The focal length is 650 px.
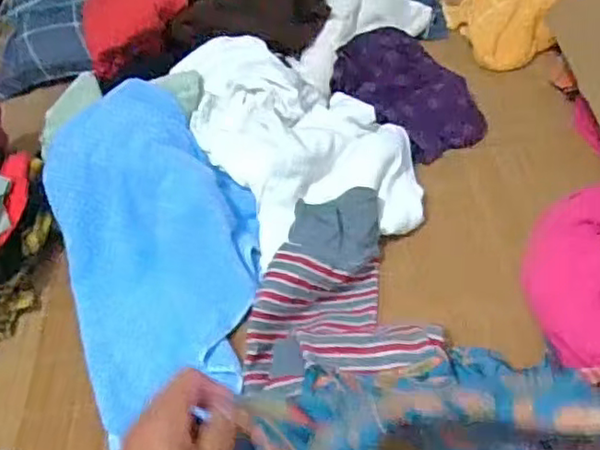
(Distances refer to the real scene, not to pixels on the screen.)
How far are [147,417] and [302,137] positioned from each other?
40.1 centimetres

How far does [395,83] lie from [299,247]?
0.301 meters

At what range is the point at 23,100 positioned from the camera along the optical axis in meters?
0.957

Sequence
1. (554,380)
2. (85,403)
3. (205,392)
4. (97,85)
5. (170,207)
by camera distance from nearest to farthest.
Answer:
(205,392)
(554,380)
(85,403)
(170,207)
(97,85)

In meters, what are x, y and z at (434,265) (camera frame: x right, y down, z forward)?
(0.146, 0.044, 0.704)

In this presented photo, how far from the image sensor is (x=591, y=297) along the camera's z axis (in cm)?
60.1

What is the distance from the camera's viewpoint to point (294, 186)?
70.4 cm

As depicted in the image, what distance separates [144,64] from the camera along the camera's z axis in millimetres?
872

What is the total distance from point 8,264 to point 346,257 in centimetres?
35.5

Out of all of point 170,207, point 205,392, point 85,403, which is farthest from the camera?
point 170,207

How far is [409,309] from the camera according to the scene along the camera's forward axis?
67.1 cm

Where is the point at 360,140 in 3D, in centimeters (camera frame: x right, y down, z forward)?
(7.0, -9.7, 74.3)

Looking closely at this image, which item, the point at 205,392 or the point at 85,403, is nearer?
the point at 205,392

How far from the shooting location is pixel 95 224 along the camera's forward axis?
0.707 meters

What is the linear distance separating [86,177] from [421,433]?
1.506 feet

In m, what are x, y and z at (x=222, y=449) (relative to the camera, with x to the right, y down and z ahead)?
(-0.045, 0.131, 0.379)

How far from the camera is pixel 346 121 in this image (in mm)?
767

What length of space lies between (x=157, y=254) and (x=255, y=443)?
0.327 m

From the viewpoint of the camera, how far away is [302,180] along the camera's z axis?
27.98 inches

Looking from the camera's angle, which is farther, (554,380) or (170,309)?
(170,309)

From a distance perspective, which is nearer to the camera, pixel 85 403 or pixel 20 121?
pixel 85 403

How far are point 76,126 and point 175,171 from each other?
0.458 feet

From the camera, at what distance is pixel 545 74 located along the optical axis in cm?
88.3
